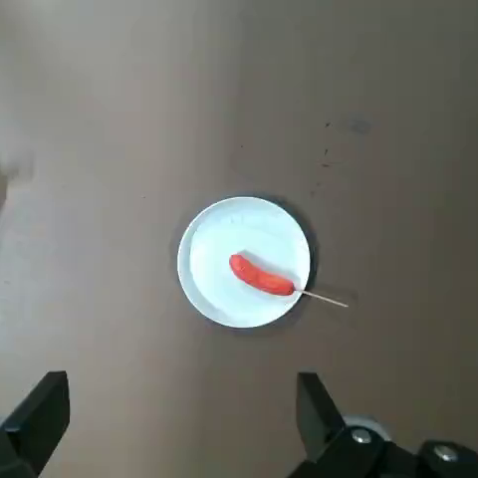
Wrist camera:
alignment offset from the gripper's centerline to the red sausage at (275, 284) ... 0.101 m to the right / 0.047 m down
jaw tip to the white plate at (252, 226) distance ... 0.401 m
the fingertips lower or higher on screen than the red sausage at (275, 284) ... lower
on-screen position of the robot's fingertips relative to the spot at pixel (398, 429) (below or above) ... above
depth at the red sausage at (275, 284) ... 0.524 m
